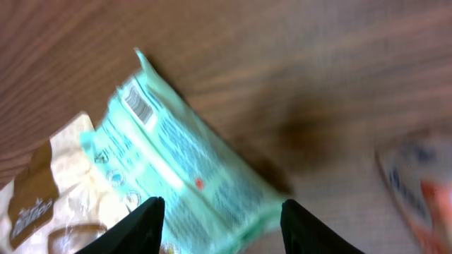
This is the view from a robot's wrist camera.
the teal plastic packet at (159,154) along-axis offset from the gripper tips ... 0.04m.
TCP vertical move in camera frame for the barcode ... Up.
L/R offset from the jaws to the teal plastic packet ... Left by 0.04m.
fingertip-to-barcode lateral offset ... Left by 0.05m.
forward fingertip travel left to the barcode ... 0.05m.
